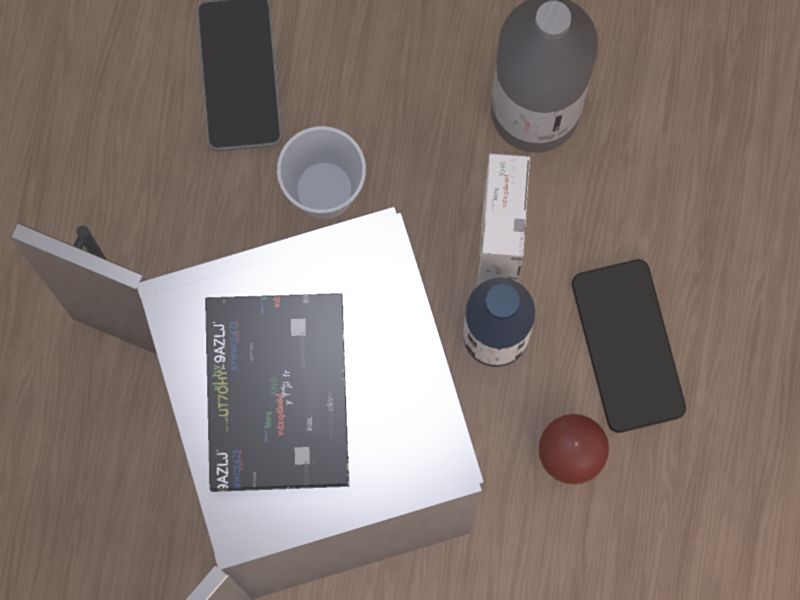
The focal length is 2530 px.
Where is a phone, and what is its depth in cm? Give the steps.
Pixel: (239, 74)
Endpoints: (202, 76), (276, 70)
Span in pixels = √((276 − 202)² + (76 − 70)²) = 74 px
Real span ≈ 7.2 cm
Depth = focal length × real span ÷ span in pixels = 2530 × 7.2 ÷ 74 = 246.2 cm
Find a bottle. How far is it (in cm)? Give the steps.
Pixel: (498, 321)
Endpoints: (465, 314), (530, 330)
Span in pixels = √((530 − 465)² + (330 − 314)²) = 67 px
Real span ≈ 6.1 cm
Depth = focal length × real span ÷ span in pixels = 2530 × 6.1 ÷ 67 = 230.3 cm
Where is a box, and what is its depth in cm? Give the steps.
Pixel: (503, 217)
Endpoints: (482, 219), (525, 222)
Span in pixels = √((525 − 482)² + (222 − 219)²) = 43 px
Real span ≈ 4.0 cm
Depth = focal length × real span ÷ span in pixels = 2530 × 4.0 ÷ 43 = 235.3 cm
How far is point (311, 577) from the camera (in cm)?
234.8
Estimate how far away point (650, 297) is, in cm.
243.3
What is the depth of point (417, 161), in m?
2.466
